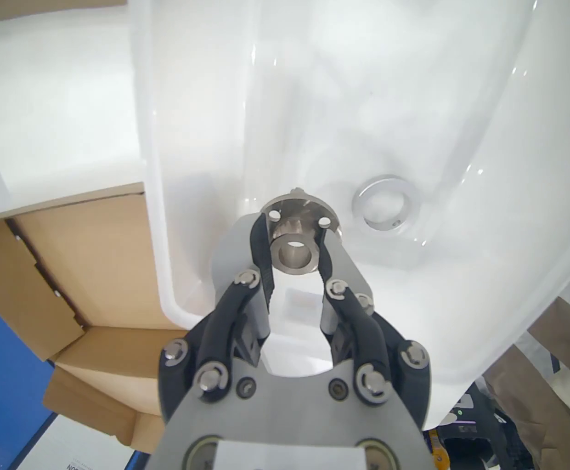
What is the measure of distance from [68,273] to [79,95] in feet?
0.721

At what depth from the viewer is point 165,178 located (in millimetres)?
95

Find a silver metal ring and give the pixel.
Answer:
(386, 207)

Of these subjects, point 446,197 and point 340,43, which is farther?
point 446,197

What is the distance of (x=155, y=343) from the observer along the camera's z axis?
275 mm

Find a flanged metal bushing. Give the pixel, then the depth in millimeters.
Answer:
(295, 253), 137 millimeters

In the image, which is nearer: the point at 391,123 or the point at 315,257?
the point at 315,257

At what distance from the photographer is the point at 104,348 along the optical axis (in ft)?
0.920

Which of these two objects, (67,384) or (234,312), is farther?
(67,384)

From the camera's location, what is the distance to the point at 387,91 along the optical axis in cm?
14.8

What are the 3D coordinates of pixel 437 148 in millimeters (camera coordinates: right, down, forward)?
(112, -64, 159)

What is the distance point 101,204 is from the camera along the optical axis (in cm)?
20.7

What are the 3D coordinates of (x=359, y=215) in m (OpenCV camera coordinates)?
(0.062, -0.016, 0.186)

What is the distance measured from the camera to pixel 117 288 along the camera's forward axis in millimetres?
265

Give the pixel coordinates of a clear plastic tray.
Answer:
(150,186)

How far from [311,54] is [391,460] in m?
0.198

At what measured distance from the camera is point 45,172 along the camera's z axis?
0.212m

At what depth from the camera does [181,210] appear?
0.368 ft

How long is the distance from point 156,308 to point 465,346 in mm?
385

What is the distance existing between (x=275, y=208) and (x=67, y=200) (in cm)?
23.1
